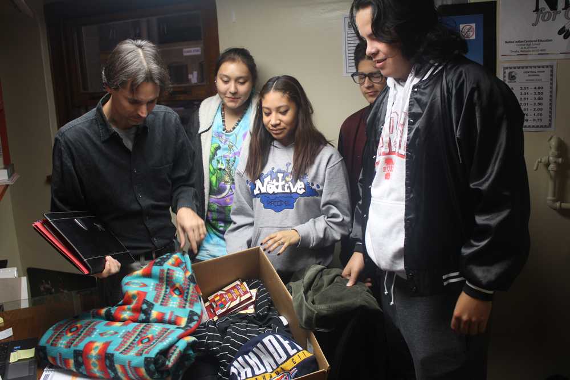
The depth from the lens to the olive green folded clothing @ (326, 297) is 2.18 m.
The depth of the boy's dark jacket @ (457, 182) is 1.90 m.
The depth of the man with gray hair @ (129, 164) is 2.31 m.
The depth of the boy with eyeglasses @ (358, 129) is 2.69 m.
